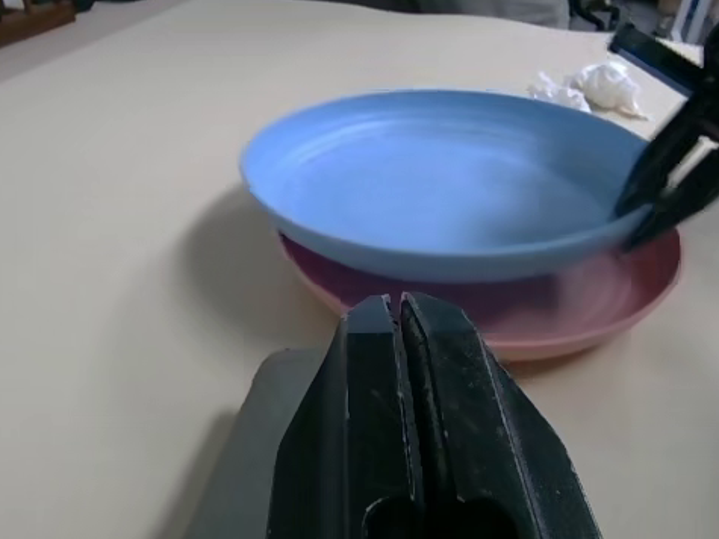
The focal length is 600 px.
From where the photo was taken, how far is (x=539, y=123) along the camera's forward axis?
0.346m

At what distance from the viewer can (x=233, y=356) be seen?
24.5cm

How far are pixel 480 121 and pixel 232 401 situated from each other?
224 mm

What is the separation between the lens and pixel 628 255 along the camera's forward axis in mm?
281

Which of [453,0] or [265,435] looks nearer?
[265,435]

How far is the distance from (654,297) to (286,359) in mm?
148

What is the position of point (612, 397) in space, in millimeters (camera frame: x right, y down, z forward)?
(97, 49, 233)

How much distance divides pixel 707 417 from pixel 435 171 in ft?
0.571

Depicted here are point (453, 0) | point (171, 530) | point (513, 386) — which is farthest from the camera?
point (453, 0)

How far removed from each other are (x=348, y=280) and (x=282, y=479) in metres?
0.179

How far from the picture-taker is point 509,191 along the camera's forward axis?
0.318 m

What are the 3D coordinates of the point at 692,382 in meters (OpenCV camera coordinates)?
(0.133, 0.045, 0.241)

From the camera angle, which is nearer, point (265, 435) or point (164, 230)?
point (265, 435)

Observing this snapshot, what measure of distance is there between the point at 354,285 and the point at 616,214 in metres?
0.128

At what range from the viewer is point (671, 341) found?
257mm

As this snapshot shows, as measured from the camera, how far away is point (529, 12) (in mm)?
818

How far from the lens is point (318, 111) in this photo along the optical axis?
1.091 feet

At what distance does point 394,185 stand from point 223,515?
0.201 m

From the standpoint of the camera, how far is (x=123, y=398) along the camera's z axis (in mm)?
226

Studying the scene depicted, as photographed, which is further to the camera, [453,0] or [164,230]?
[453,0]

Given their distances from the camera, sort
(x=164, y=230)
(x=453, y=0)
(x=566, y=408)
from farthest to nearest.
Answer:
(x=453, y=0) → (x=164, y=230) → (x=566, y=408)

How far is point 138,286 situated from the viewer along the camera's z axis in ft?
0.913

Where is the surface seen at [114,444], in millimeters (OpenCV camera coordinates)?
(-87, 62, 209)
